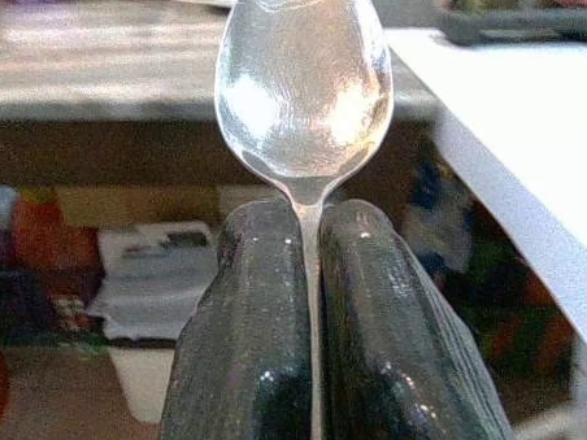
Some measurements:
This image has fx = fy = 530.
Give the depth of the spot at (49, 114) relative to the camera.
The camera is 423 millimeters from the spot at (49, 114).
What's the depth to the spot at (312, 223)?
Roughly 105 millimeters from the viewpoint.
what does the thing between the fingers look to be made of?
Shiny metal
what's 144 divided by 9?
144 divided by 9 is 16.
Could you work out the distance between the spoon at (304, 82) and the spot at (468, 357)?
approx 71 millimeters
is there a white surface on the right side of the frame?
Yes, there is
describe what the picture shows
Two dark gripper fingers hold a spoon upright by its handle, with a blurry, cluttered shelf area behind it.
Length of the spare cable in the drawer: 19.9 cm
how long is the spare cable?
19.9 cm
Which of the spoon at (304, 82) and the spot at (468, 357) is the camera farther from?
That would be the spoon at (304, 82).
